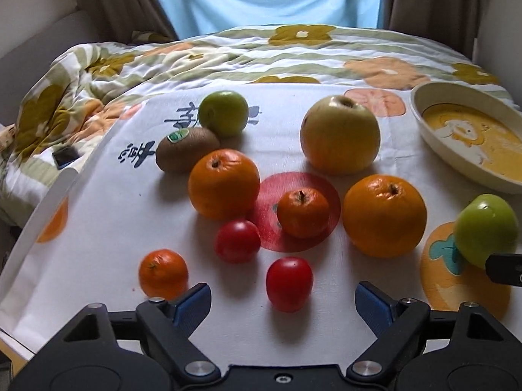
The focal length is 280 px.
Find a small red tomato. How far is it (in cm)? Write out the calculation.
Pixel: (289, 279)
Endpoints: (289, 256), (289, 312)
Apparent size = 312 − 256 = 56 px
Real size ≈ 3.4 cm
Distance = focal length × real size / apparent size = 280 × 3.4 / 56 = 17.0 cm
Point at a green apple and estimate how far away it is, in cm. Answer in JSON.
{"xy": [485, 229], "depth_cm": 15.6}
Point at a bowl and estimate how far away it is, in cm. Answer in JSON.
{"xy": [500, 151], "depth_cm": 25.1}
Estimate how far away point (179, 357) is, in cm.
6.4
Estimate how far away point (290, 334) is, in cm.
16.7
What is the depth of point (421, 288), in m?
0.176
